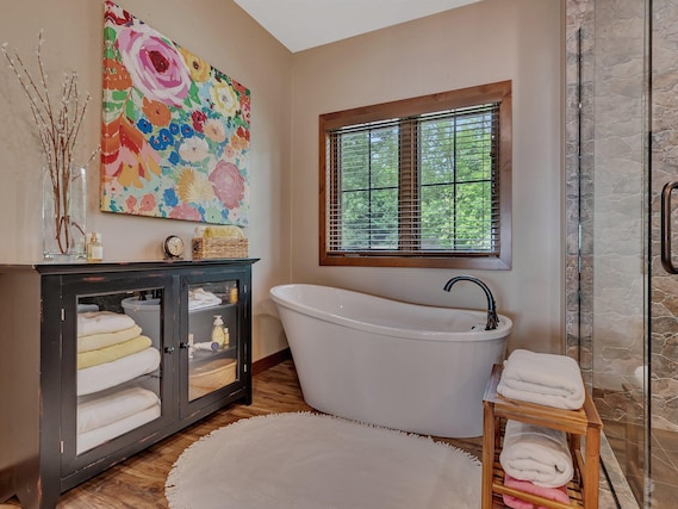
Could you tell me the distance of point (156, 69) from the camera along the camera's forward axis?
189cm

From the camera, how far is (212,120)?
223 cm

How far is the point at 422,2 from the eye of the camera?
237 centimetres

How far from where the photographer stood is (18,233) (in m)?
1.41

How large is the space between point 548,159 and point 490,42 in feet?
2.98

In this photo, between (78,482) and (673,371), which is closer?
(78,482)

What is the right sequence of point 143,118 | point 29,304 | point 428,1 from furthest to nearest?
point 428,1, point 143,118, point 29,304

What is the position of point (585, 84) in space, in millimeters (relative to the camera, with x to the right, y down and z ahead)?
(1356, -935, 1827)

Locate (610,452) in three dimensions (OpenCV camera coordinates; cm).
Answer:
(122, 89, 149)

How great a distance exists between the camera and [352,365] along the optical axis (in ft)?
5.98

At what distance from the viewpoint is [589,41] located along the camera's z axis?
1800 millimetres

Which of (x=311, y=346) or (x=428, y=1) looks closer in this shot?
(x=311, y=346)

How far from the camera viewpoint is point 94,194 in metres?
1.67

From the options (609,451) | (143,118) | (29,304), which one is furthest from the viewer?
(143,118)

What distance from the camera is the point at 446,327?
2.21m

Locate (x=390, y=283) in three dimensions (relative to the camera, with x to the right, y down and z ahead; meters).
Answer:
(0.40, 0.22, 2.63)

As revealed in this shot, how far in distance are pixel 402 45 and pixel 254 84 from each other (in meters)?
1.16

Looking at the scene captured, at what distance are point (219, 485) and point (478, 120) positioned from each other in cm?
256

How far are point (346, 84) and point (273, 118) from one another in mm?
659

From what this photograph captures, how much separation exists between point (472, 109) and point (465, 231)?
87 cm

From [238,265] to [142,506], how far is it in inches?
44.5

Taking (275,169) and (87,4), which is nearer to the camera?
(87,4)

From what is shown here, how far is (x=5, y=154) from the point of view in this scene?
4.51 ft
